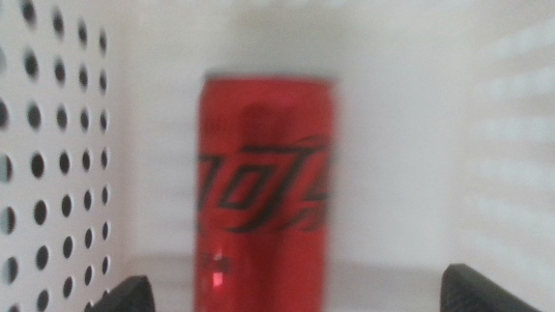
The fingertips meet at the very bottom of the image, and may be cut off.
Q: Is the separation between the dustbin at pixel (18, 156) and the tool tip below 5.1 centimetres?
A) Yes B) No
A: B)
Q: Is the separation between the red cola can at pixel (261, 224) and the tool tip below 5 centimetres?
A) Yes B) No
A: B)
